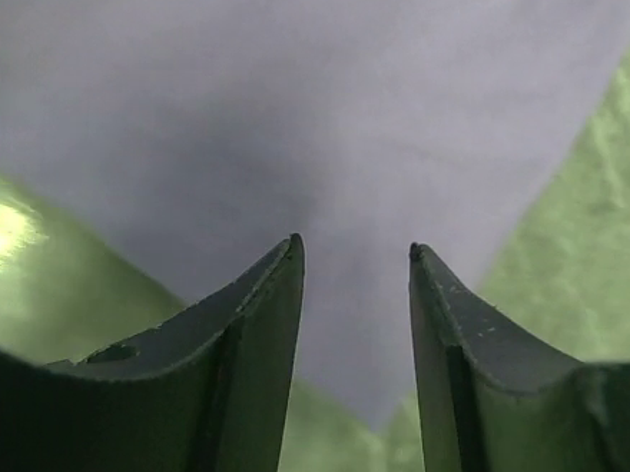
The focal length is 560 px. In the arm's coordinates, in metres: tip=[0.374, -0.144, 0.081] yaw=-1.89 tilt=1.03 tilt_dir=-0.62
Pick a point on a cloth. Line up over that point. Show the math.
Cloth: at (225, 47)
Going straight down, the gripper lands at: (282, 247)
Error right in the picture ≈ -0.025 m
Error up in the picture ≈ 0.072 m
Picture right, in the arm's axes = (cos(yaw), sin(yaw)) = (cos(-1.89), sin(-1.89)) = (-0.314, -0.949)
Picture up, in the arm's axes = (-sin(yaw), cos(yaw)) = (0.949, -0.314)
Move = error right * picture right + error up * picture up = -0.025 * (-0.314, -0.949) + 0.072 * (0.949, -0.314) = (0.076, 0.001) m
Goal = tip + move = (0.374, -0.144) + (0.076, 0.001) = (0.450, -0.143) m
Length of the move = sqrt(0.076^2 + 0.001^2) = 0.076 m
Already lined up (within 0.02 m)? 0.076 >= 0.02, so no
